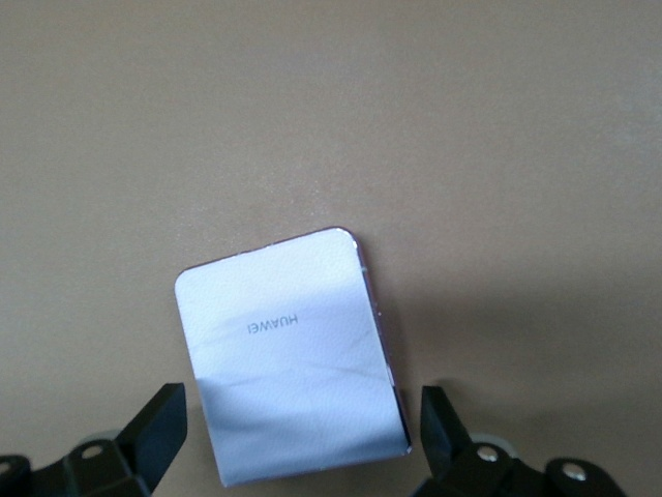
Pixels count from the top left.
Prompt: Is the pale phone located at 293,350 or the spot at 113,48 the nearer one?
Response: pale phone located at 293,350

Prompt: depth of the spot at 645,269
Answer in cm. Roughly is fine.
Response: 15

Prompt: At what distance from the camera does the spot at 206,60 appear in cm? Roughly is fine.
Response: 18

